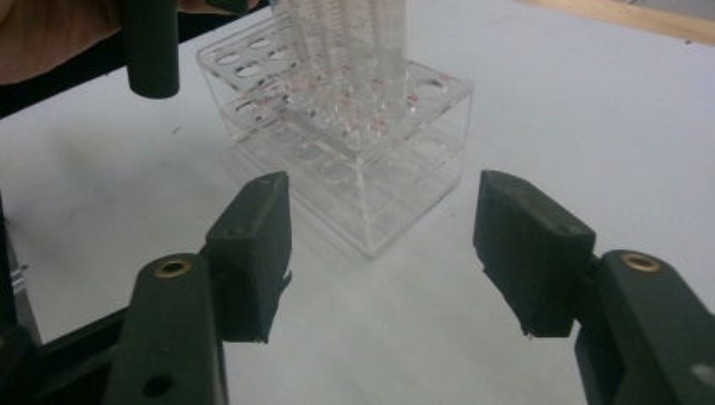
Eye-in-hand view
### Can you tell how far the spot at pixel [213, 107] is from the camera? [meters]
0.322

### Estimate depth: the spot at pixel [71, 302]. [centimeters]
20.6

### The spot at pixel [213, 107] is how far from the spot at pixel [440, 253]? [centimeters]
23.8

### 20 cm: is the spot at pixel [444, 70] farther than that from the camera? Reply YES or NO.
YES

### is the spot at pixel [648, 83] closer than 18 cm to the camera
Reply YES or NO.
NO

